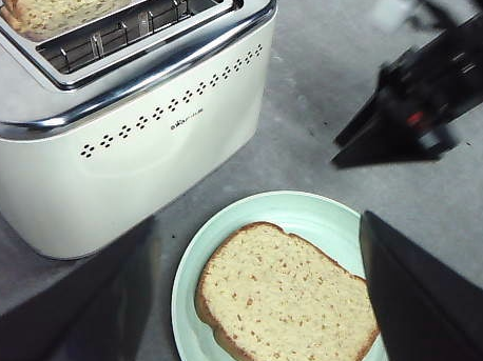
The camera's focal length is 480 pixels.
[request] Say whether the plate @ (x=306, y=217) is left of the gripper. Answer yes or no.
[reply] no
[request] What depth would a depth sensor at the camera report for the plate @ (x=306, y=217) in cm? Use a full sentence.
[reply] The plate @ (x=306, y=217) is at a depth of 46.2 cm.
